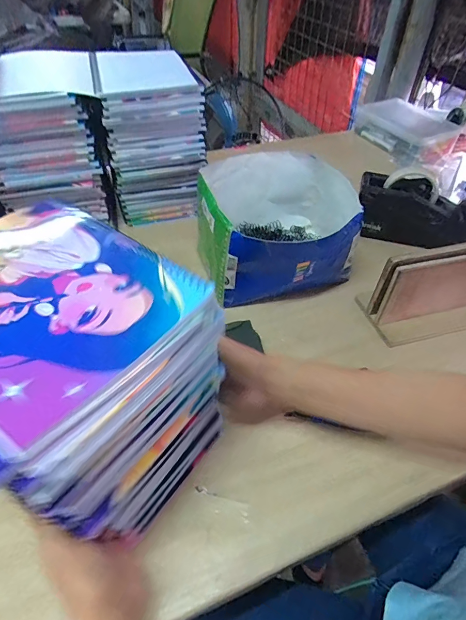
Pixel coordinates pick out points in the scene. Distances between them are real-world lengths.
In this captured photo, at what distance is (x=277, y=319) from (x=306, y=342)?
0.05 meters

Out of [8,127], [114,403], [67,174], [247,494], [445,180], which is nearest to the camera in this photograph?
[114,403]

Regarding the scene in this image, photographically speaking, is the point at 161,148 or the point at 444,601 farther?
the point at 161,148

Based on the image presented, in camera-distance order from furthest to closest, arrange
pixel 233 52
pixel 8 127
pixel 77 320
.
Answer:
pixel 233 52, pixel 8 127, pixel 77 320

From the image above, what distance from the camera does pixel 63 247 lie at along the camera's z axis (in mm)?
278

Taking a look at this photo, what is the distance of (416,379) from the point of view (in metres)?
0.36

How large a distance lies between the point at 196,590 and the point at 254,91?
2.24 m

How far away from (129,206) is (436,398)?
579 mm

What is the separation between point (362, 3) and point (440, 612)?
1.45 meters

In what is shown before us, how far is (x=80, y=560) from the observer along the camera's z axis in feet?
0.80

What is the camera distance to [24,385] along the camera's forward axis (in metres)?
0.20

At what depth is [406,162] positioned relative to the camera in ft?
3.20

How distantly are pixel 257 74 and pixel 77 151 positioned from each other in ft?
5.72

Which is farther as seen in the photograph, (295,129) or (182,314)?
(295,129)

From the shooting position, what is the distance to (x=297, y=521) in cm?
36.1

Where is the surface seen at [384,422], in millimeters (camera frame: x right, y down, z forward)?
(147, 109, 356)

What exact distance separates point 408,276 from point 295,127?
158.0 centimetres

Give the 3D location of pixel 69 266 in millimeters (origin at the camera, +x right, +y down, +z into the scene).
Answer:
(-118, -31, 263)

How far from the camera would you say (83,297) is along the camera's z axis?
0.796 feet

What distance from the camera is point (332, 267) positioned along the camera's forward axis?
545mm

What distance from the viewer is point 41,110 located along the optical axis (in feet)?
1.71

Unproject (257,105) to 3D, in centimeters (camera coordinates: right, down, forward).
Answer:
(13.9, -118.6, 212.2)

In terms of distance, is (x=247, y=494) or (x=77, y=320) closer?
(x=77, y=320)
